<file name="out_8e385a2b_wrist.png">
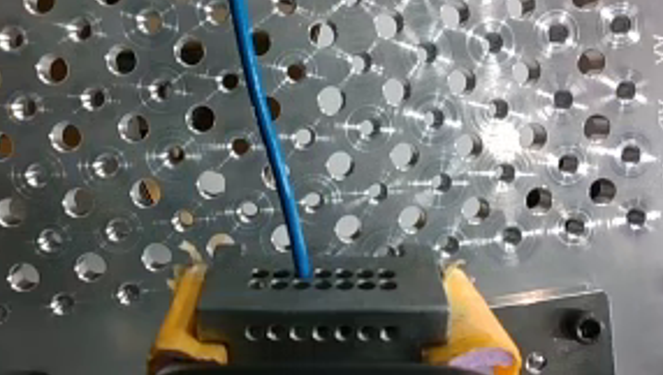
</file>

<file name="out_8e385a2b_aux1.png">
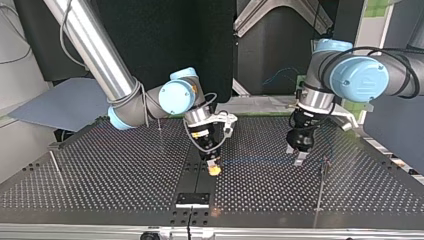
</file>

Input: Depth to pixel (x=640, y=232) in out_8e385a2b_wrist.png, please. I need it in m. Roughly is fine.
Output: 0.22
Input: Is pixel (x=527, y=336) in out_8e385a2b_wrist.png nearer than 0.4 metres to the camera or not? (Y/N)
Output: Y
